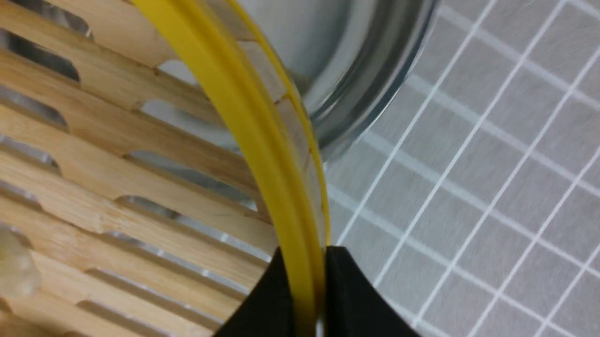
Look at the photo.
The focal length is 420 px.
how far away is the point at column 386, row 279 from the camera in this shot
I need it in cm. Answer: About 31.2cm.
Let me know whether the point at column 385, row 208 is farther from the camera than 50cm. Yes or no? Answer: No.
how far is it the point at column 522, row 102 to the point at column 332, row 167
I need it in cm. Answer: approx 13.6cm
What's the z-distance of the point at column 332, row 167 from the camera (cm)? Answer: I'd say 30.9cm.
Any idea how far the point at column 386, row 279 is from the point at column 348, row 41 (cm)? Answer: Best guess: 17.4cm.
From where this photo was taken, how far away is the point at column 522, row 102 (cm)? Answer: 28.8cm or so.
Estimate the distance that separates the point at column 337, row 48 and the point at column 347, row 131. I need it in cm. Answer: Just about 5.9cm.
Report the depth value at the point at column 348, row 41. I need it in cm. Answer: It's 29.6cm away.
